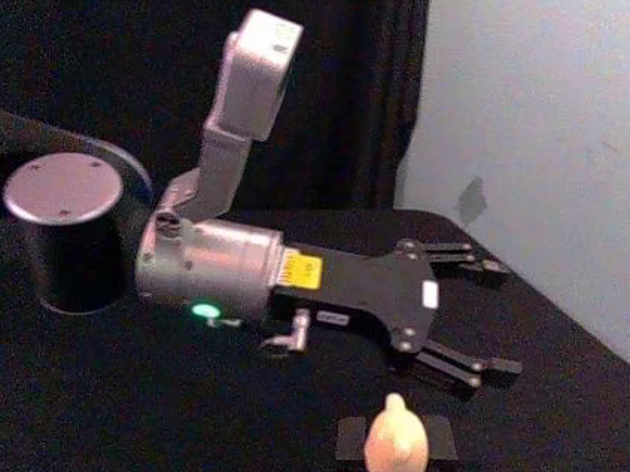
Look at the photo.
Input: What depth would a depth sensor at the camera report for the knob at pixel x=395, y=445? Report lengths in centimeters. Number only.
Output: 13.6
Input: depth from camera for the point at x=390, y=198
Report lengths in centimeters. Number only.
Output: 101.3
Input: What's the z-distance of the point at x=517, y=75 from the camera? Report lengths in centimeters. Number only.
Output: 69.1
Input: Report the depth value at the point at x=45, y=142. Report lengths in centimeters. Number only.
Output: 36.3
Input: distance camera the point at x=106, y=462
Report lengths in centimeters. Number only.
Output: 38.0
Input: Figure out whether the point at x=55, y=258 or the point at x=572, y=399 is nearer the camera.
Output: point at x=55, y=258
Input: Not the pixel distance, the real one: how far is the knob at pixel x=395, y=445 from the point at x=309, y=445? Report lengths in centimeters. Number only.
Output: 29.1
